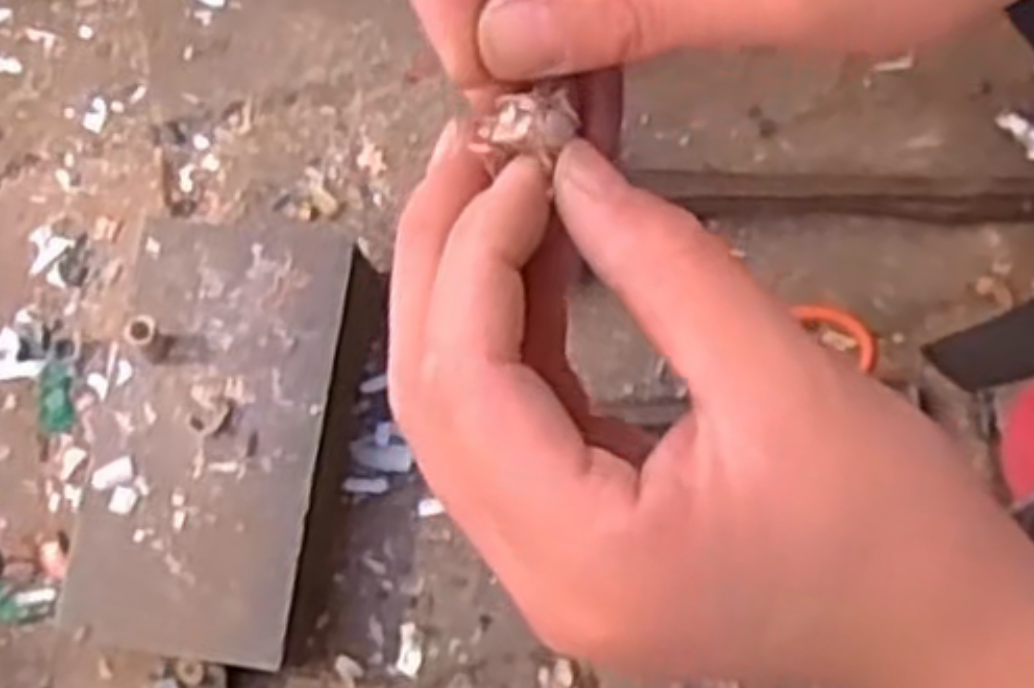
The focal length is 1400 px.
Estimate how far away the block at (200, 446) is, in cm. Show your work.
Edges: (274, 219), (154, 655)
True span: about 24.3 cm
Span in pixels = sqrt((274 - 154)^2 + (655 - 219)^2) = 452 px
Distance from the camera = focal length * true span / span in pixels = 1400 * 24.3 / 452 = 75.3 cm
